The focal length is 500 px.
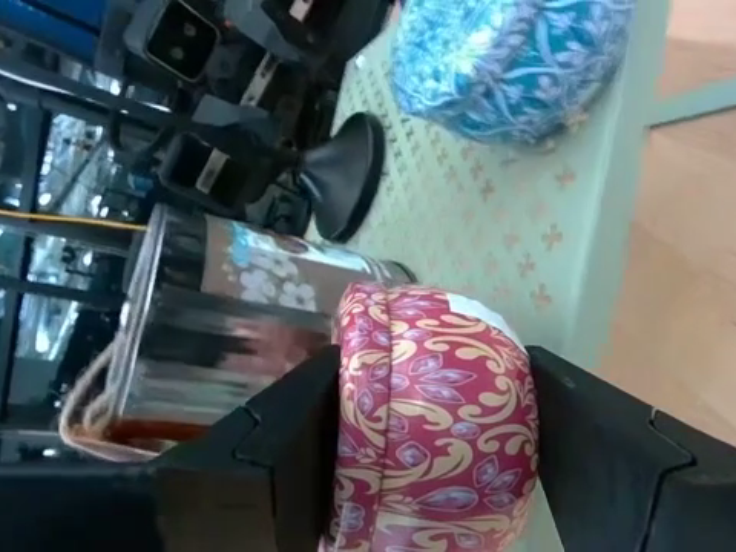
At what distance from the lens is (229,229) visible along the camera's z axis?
0.156 m

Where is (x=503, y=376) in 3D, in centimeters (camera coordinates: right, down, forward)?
(2.5, 1.8, 8.9)

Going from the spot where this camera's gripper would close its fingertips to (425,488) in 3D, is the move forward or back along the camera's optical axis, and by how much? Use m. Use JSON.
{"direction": "back", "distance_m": 0.028}

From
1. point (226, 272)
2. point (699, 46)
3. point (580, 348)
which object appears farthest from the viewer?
point (699, 46)

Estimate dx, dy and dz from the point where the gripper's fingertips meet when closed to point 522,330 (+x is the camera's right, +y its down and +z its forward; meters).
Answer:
(0.026, -0.006, 0.019)

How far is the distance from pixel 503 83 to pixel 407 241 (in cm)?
9.2

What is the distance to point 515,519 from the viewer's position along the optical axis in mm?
87

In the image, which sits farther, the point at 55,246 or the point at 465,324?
the point at 55,246

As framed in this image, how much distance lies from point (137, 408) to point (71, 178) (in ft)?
11.035

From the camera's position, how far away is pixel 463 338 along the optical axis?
3.64 inches

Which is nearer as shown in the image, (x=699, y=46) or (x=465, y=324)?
(x=465, y=324)

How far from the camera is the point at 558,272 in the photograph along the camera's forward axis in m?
0.121

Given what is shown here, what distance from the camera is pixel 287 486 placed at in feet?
0.213

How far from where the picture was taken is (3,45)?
2.723 ft

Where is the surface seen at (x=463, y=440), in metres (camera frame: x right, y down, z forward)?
(0.016, 0.028, 0.082)

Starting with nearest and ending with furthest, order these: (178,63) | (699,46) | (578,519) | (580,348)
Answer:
(578,519), (580,348), (699,46), (178,63)

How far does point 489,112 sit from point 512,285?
1.82 inches

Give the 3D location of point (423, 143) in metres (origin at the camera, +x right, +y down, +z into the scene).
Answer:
(0.023, -0.053, 0.200)

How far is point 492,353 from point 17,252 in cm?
375.2

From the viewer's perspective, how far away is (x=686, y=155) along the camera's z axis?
24.1cm

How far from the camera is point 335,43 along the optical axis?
0.356m

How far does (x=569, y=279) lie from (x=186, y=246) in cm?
10.2

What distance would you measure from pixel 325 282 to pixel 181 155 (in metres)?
0.244

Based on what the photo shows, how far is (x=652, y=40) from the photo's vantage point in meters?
0.118

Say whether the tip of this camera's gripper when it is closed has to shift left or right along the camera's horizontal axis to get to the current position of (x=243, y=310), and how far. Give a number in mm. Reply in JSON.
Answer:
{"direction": "left", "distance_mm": 49}

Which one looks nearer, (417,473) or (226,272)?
(417,473)

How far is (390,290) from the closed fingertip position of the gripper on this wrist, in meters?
0.019
